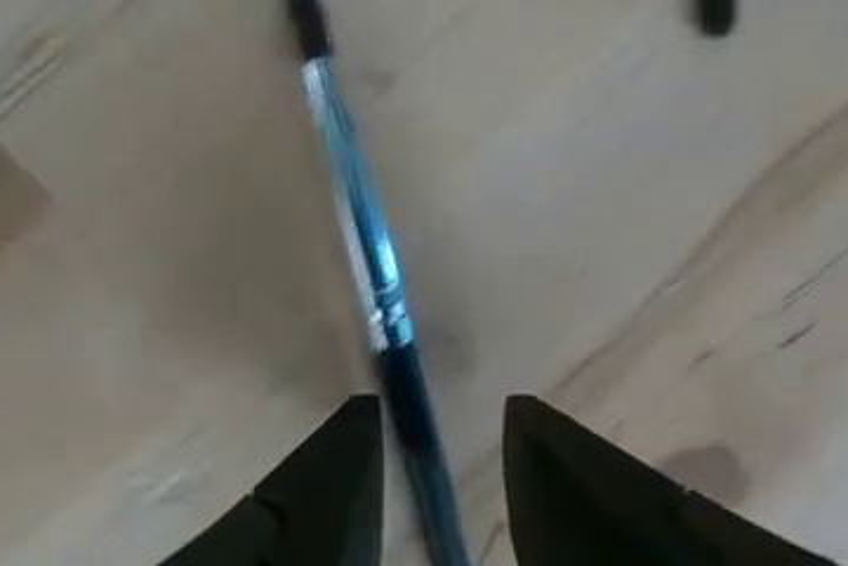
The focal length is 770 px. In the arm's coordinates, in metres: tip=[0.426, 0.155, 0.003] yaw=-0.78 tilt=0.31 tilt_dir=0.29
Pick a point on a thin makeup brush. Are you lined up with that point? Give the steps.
Thin makeup brush: pixel (373, 270)
Spot straight below the gripper: (446, 414)
Error right in the image: about -0.010 m
Error up in the image: about 0.022 m
Image right, in the arm's axes = (cos(yaw), sin(yaw)) = (cos(-0.78), sin(-0.78)) = (0.711, -0.703)
Image up, in the arm's axes = (-sin(yaw), cos(yaw)) = (0.703, 0.711)
Move = error right * image right + error up * image up = -0.010 * (0.711, -0.703) + 0.022 * (0.703, 0.711) = (0.008, 0.023) m
Target = tip + move = (0.426, 0.155) + (0.008, 0.023) = (0.434, 0.178) m
Length of the move = sqrt(0.008^2 + 0.023^2) = 0.024 m
Lined up (within 0.02 m)? 0.024 >= 0.02, so no
